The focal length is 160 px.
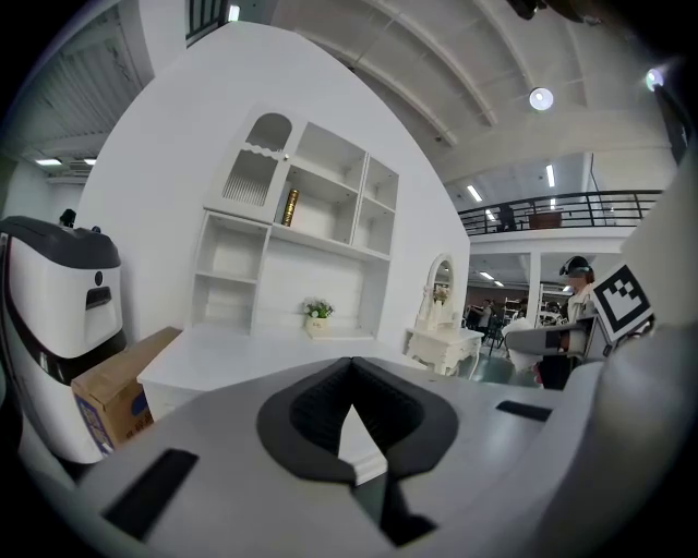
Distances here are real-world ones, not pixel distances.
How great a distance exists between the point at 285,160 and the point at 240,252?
516 mm

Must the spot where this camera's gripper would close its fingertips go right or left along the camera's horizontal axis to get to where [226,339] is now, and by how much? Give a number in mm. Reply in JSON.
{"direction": "left", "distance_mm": 502}

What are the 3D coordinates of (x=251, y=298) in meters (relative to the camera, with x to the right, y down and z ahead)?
(-0.545, 0.101, 0.838)

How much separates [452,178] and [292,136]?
17.875 ft

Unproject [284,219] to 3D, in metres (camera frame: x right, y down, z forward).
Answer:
(-0.318, -0.294, 0.746)

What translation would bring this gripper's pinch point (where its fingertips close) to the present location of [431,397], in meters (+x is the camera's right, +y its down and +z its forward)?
(0.029, -0.001, -0.049)

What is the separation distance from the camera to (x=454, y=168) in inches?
159.05

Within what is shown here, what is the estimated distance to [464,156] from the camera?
3.734 m

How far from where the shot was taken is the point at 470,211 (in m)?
3.897

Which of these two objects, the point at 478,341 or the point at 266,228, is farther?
the point at 478,341

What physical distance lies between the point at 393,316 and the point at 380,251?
2.078ft

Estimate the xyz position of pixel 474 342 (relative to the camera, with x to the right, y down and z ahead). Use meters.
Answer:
(1.357, 0.683, 1.480)

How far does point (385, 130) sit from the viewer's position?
124.9 centimetres

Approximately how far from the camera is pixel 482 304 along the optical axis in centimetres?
553.3

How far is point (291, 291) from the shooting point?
94.3 centimetres

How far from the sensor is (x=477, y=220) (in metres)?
3.895

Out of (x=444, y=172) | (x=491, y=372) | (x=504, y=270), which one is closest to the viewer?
(x=491, y=372)

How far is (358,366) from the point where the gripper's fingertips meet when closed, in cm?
1.3

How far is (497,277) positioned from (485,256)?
2.580 m

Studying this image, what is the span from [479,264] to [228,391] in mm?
6785

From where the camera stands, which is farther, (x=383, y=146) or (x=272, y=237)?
(x=383, y=146)

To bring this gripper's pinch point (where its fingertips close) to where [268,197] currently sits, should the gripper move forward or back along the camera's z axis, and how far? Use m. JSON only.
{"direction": "forward", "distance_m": 0.509}

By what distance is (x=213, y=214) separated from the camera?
0.523m

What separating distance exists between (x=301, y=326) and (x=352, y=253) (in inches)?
21.33

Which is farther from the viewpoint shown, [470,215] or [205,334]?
[470,215]

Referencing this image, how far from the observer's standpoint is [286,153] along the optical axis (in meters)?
0.631

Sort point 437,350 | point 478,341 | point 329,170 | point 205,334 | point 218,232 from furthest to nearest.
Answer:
point 478,341 > point 437,350 > point 329,170 > point 218,232 > point 205,334
